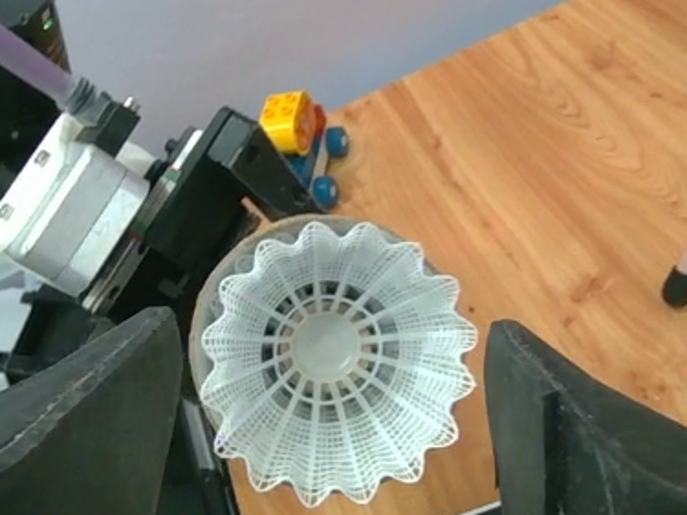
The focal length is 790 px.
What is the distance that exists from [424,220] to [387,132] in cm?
12.4

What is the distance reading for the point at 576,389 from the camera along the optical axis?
0.327 ft

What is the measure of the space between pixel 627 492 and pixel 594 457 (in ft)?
0.035

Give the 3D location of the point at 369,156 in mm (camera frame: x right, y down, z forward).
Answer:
(24, -93, 720)

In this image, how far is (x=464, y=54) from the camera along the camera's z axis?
0.776 metres

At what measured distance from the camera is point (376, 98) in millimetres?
771

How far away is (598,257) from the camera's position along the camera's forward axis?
0.571 meters

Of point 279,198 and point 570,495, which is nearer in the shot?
point 570,495

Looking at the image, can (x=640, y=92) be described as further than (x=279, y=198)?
Yes

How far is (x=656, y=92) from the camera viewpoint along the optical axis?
0.661m

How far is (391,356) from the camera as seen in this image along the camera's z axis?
8.11 inches

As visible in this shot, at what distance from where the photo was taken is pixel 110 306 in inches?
11.74

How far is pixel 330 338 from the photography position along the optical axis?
0.207 meters

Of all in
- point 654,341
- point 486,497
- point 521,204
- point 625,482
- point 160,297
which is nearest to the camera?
point 625,482

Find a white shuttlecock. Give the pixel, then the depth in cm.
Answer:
(334,358), 20.8 cm

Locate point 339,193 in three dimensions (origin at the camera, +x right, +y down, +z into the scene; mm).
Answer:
(-3, -58, 701)

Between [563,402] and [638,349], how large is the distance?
45.5 cm

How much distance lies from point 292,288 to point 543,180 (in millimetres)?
477
